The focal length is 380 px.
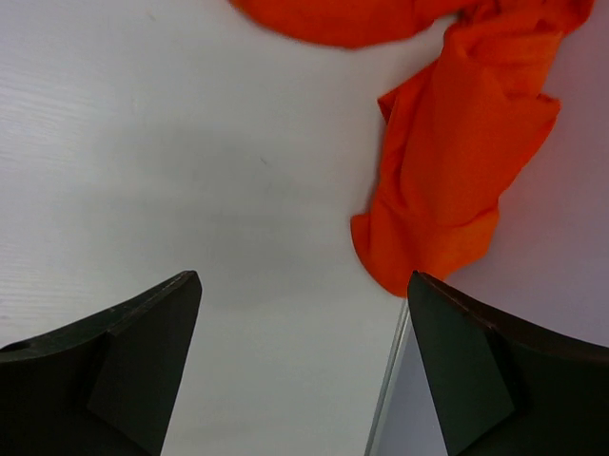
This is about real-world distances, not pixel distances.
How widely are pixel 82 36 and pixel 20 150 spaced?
78mm

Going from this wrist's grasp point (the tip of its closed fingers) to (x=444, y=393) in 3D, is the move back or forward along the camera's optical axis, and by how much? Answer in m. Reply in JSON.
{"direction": "back", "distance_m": 0.040}

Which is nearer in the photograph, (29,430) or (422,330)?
(29,430)

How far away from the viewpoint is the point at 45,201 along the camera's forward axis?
233mm

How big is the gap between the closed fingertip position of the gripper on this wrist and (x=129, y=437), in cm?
7.8

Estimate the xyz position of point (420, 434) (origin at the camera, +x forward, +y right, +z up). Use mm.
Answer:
(416, 133, -233)

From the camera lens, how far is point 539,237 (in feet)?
1.105

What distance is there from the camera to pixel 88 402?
0.074 m

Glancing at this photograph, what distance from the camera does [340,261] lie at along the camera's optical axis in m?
0.342

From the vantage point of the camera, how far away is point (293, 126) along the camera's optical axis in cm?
29.6

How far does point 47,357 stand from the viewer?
65 millimetres

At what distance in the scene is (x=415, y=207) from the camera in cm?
31.4

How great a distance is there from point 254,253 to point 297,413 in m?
0.170

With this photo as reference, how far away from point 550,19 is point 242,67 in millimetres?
280

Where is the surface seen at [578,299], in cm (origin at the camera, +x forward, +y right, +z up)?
(30.4, 22.7, -6.0)

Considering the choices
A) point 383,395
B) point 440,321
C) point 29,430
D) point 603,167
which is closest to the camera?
point 29,430

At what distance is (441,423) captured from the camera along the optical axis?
0.369 feet

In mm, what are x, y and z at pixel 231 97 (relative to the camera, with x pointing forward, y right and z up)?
(271, -50, 94)

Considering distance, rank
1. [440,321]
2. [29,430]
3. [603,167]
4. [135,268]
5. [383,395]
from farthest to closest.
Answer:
[383,395]
[603,167]
[135,268]
[440,321]
[29,430]

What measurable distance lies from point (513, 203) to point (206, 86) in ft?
0.985

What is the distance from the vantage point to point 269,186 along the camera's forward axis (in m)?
0.298

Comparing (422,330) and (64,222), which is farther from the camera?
(64,222)

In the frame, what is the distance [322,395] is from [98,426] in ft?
1.047

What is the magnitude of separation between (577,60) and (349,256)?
0.874ft

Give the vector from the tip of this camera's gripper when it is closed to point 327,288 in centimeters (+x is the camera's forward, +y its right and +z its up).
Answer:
(19.3, 2.4, -3.6)

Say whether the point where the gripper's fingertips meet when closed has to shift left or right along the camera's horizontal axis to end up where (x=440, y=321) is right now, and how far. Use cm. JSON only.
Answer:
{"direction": "right", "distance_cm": 4.2}

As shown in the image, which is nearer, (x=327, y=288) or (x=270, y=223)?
(x=270, y=223)
